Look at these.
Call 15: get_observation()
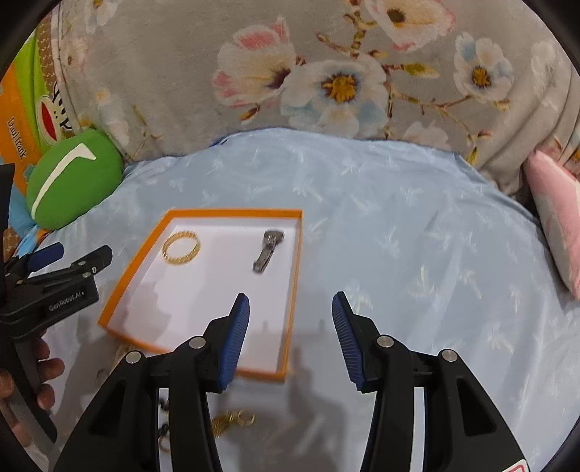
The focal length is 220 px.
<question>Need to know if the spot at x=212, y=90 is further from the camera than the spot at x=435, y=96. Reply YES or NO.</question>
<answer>YES</answer>
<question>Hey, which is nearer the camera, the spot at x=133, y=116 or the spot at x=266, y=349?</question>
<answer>the spot at x=266, y=349</answer>
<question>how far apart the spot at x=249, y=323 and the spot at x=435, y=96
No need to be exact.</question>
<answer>0.51 metres</answer>
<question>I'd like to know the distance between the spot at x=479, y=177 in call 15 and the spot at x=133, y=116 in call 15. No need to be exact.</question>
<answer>0.86 metres</answer>
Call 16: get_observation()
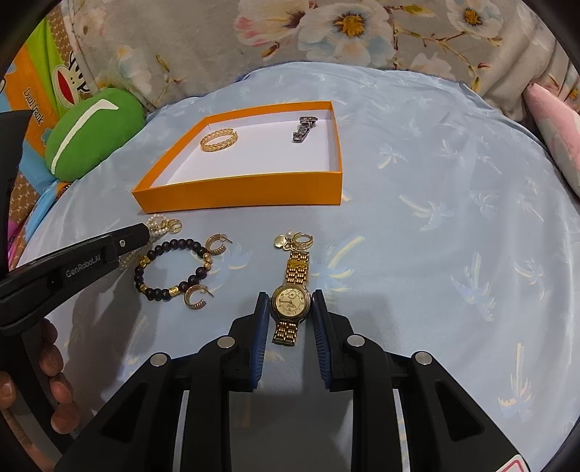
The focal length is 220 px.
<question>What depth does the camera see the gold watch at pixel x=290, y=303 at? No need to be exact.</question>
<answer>0.12 metres</answer>
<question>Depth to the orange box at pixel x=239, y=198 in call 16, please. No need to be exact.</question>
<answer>0.18 metres</answer>
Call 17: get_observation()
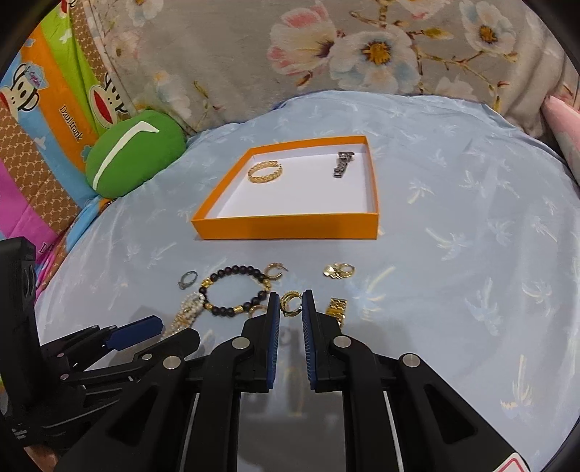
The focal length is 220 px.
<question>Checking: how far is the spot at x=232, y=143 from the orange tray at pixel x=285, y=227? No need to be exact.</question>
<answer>0.37 metres</answer>
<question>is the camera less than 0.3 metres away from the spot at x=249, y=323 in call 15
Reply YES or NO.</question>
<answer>YES</answer>
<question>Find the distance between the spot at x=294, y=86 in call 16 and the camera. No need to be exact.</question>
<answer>0.37 metres</answer>
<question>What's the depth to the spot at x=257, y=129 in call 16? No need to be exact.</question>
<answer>0.30 metres</answer>
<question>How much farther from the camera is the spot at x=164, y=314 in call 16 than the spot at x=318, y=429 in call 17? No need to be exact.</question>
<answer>0.03 metres</answer>
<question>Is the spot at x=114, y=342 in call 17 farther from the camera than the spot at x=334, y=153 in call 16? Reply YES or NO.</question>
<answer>NO</answer>
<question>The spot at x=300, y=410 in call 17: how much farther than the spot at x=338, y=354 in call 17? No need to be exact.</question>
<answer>0.05 metres</answer>
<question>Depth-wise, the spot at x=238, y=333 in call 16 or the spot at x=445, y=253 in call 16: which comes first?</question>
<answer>the spot at x=238, y=333 in call 16</answer>
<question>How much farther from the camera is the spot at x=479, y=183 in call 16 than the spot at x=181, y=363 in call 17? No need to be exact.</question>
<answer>0.12 metres</answer>
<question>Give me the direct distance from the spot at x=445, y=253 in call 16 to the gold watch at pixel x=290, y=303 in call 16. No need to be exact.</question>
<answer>0.12 metres</answer>
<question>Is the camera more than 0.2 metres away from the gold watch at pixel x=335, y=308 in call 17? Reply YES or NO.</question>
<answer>NO</answer>
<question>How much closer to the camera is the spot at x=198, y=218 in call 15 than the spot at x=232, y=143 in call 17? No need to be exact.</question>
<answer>0.17 metres</answer>
